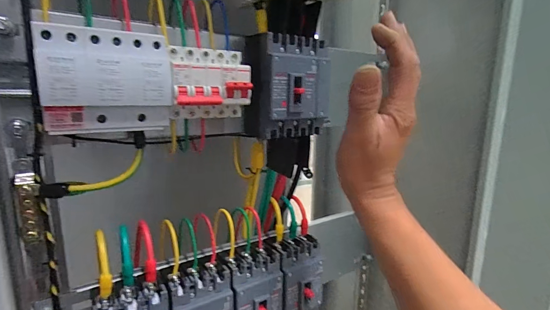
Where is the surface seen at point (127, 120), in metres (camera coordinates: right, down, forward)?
(-0.150, -0.035, 0.323)

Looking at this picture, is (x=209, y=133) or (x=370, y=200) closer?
(x=370, y=200)

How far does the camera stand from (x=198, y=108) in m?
0.36

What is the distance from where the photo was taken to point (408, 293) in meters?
0.29

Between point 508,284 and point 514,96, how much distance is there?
0.42 meters

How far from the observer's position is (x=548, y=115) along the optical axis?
24.37 inches

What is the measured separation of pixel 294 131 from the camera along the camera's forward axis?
43.6 centimetres

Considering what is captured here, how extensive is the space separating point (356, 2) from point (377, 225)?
0.57 meters

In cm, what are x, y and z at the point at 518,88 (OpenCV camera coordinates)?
(51.8, -14.1, 67.8)

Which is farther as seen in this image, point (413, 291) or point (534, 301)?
point (534, 301)

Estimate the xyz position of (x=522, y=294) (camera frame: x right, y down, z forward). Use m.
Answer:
(0.528, 0.296, 0.677)

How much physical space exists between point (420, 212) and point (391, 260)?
37.8 cm

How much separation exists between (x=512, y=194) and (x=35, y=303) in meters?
0.85

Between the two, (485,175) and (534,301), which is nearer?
(485,175)

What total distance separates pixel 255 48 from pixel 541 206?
63.4cm

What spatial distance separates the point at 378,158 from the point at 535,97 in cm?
58.0

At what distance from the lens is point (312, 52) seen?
42.7 cm

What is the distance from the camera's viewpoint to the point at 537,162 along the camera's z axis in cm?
63.8

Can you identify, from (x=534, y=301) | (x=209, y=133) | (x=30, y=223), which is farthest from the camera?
(x=534, y=301)

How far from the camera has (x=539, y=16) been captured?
63.2cm

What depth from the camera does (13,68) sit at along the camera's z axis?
1.009 feet

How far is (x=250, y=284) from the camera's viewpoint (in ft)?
1.40

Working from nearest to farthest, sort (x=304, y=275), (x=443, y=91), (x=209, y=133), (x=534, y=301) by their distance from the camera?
(x=209, y=133)
(x=304, y=275)
(x=443, y=91)
(x=534, y=301)
